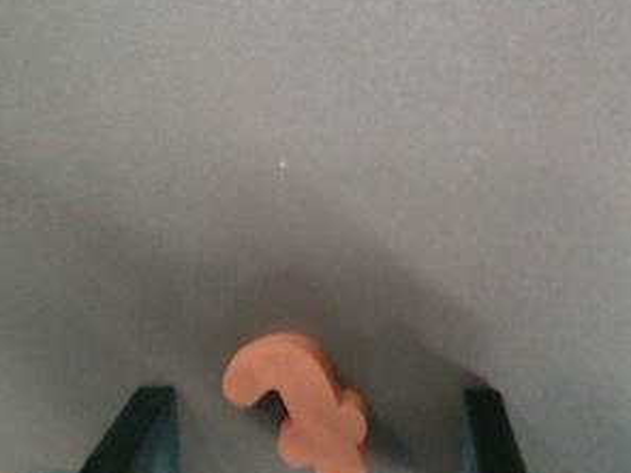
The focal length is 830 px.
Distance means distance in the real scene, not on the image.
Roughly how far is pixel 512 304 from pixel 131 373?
0.236 feet

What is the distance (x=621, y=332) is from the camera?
0.153 metres

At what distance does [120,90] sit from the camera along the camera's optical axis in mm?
150

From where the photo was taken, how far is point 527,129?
147 mm

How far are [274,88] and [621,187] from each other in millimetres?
66

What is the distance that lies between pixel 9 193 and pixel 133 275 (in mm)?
27

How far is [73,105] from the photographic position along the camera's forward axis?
0.496 feet

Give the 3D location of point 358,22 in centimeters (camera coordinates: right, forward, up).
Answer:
(0.8, 14.5, 3.8)

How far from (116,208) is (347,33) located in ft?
0.173

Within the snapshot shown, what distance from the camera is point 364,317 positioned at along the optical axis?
15.6 centimetres

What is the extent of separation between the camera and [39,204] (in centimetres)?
15.5

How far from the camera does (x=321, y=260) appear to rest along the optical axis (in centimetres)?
15.4

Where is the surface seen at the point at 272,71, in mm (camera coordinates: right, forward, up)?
(-8, 148, 30)

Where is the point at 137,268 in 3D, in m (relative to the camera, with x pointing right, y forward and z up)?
(-0.032, 0.157, -0.005)

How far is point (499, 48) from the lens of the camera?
144mm

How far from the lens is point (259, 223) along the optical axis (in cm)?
15.4

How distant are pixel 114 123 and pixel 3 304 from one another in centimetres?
4.0
